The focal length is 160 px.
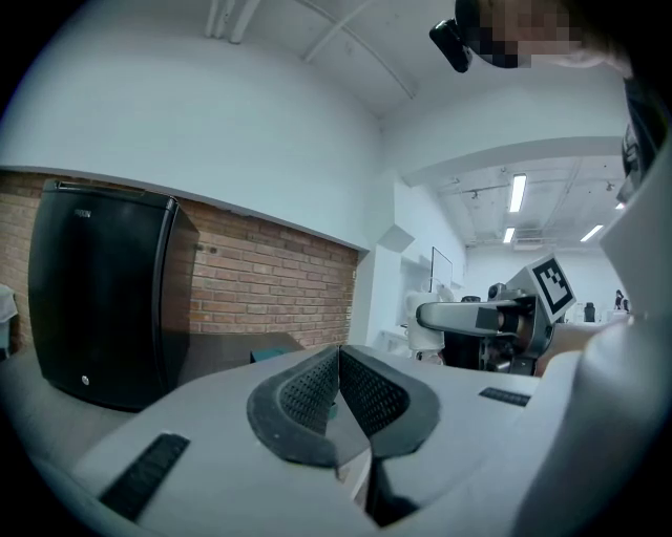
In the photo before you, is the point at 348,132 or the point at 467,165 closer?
the point at 467,165

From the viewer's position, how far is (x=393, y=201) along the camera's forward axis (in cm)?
121.3

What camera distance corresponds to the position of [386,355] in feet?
0.293

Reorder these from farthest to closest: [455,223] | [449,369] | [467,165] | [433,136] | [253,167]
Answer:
[455,223]
[433,136]
[467,165]
[253,167]
[449,369]

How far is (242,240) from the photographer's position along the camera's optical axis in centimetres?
80.3

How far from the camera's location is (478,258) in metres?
4.450

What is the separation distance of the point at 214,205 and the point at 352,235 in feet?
2.958

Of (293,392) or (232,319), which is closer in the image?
(293,392)

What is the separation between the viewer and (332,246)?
1214 millimetres

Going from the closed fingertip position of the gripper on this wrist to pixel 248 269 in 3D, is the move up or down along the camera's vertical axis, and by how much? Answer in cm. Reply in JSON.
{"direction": "up", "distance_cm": 4.7}

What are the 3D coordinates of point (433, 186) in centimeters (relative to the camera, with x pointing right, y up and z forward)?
(191.0, 163.3, 267.9)

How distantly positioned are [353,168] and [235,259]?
1131mm

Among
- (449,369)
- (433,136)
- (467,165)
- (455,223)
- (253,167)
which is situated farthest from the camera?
(455,223)

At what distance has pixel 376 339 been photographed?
4.137 ft

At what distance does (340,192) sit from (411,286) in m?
1.448

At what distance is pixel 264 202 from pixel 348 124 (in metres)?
1.196

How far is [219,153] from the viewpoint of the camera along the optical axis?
58.5 cm

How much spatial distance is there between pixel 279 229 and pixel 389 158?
1.355 meters

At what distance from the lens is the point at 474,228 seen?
3746mm

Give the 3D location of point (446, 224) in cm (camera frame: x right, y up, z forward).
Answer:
(250.1, 98.4, 314.5)

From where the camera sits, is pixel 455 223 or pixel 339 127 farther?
pixel 455 223

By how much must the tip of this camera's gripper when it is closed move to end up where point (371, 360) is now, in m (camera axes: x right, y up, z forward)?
(0.012, -0.001, -0.026)

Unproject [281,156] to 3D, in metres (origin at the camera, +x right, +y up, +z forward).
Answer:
(-0.329, 0.665, 0.807)

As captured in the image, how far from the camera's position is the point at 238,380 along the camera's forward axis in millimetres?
63

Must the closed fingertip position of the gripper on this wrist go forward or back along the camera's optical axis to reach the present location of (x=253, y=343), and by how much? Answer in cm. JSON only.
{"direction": "forward", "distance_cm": 59.9}

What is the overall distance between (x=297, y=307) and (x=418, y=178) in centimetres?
155.0

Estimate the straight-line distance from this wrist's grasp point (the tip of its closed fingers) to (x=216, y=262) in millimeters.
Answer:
882
